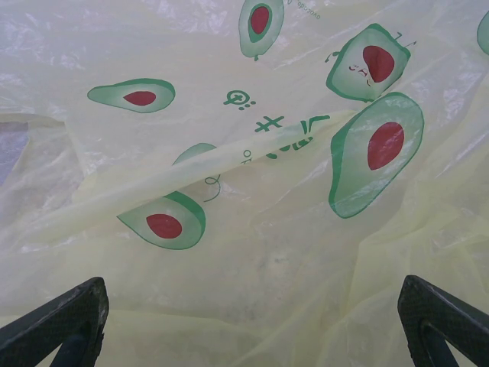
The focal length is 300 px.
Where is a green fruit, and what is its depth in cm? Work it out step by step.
Pixel: (372, 148)
Opposite edges: (329, 193), (415, 103)
Apparent span = √((415 - 329)² + (193 - 103)²) = 124 px
Physical span ≈ 6.3 cm
Distance = focal length · physical span / apparent span = 300 · 6.3 / 124 = 15.2 cm
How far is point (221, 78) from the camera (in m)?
0.232
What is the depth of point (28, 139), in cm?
22.0
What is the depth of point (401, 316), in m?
0.091
